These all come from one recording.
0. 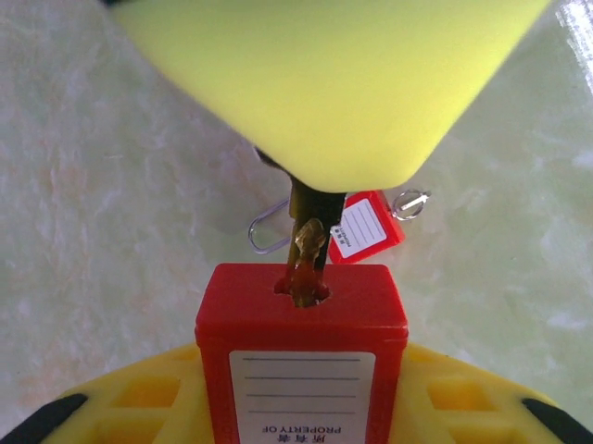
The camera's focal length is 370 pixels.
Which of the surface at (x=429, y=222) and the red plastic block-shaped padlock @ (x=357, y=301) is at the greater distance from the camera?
surface at (x=429, y=222)

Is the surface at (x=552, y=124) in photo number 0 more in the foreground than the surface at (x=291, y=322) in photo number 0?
no

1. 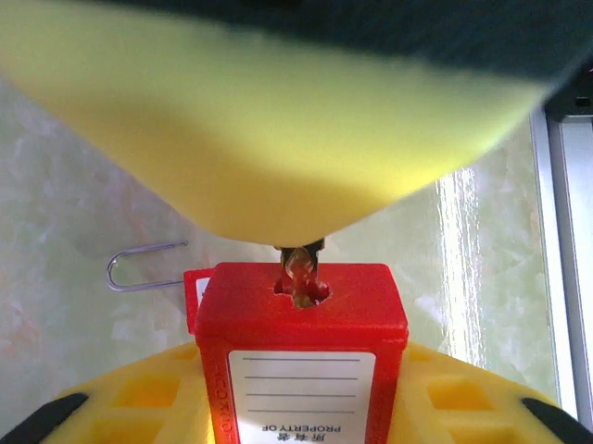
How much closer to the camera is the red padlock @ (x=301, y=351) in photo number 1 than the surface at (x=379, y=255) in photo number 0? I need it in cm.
17.3

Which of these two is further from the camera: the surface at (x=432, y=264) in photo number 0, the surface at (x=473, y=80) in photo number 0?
surface at (x=432, y=264) in photo number 0

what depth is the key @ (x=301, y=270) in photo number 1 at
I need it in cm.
6.9

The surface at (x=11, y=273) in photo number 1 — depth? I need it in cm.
25.0

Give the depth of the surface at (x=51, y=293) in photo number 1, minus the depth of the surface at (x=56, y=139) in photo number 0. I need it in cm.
-11.0

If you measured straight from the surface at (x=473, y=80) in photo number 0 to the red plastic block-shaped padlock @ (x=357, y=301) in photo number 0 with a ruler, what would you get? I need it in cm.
4.6

